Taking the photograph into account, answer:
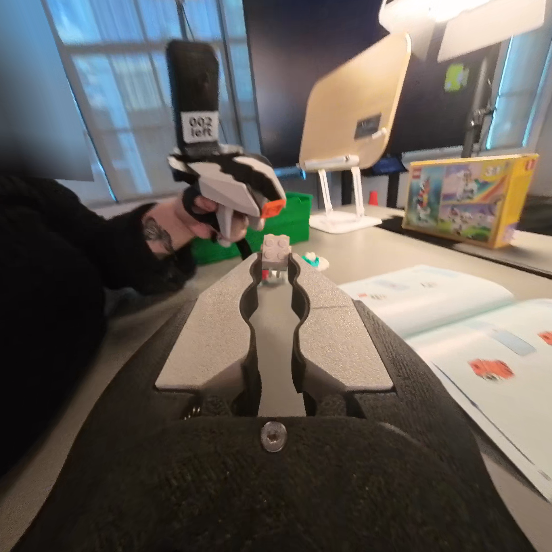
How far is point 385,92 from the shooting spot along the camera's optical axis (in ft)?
1.549

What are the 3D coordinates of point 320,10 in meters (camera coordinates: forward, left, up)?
(1.268, -0.243, 1.455)

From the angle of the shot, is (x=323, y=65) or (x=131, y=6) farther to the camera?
(x=131, y=6)

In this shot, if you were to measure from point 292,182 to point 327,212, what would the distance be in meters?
2.491

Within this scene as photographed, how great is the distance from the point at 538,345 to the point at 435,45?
2.444ft

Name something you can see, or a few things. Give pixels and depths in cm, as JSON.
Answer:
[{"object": "small grey brick assembly", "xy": [275, 251], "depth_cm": 14.1}]

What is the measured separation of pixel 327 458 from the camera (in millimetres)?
47

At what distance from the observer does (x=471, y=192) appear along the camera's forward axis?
40.3cm

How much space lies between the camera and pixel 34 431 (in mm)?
181

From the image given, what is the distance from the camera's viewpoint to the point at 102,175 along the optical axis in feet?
8.240

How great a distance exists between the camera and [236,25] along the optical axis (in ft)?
7.682

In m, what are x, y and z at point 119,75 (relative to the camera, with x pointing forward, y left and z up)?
(2.265, 1.534, 1.961)

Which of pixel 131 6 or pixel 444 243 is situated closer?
pixel 444 243

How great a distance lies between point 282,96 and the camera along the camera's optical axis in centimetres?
139.3

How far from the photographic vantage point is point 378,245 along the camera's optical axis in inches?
18.76

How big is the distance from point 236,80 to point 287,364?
322.2 cm

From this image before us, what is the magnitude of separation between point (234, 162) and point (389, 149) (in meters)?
1.823

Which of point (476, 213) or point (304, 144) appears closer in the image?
point (476, 213)
